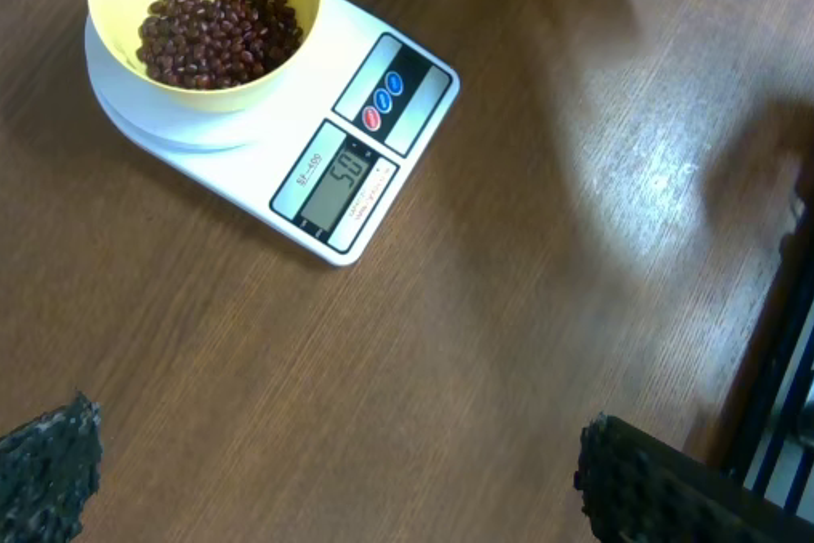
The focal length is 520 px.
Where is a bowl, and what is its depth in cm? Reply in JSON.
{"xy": [128, 0], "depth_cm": 28.7}
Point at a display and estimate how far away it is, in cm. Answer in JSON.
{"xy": [350, 167], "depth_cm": 32.1}
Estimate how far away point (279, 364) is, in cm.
31.3
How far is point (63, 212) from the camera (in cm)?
32.3
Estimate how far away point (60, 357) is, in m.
0.305
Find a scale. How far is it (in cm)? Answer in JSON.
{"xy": [306, 157], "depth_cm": 31.7}
